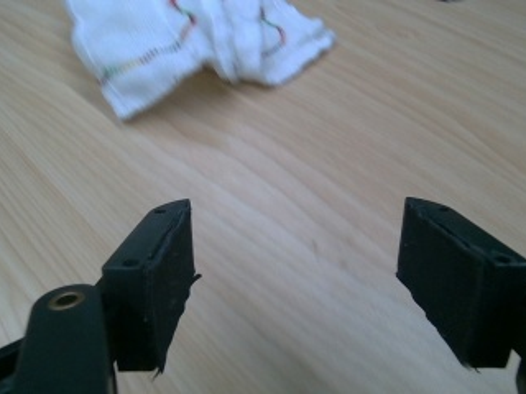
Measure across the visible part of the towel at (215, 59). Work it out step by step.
Actual size ≈ 15.2 cm
Edge pixels: (81, 59), (314, 59)
Apparent size = 314 − 81 = 233 px
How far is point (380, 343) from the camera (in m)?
0.147
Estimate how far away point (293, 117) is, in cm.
21.8
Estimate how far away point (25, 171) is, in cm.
18.3
